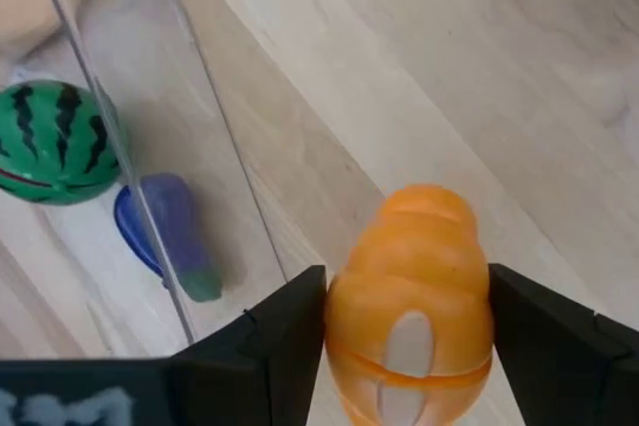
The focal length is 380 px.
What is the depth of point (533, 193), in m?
0.175
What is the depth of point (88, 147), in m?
0.181
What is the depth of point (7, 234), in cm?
26.2
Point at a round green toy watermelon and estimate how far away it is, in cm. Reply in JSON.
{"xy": [52, 160], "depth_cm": 17.3}
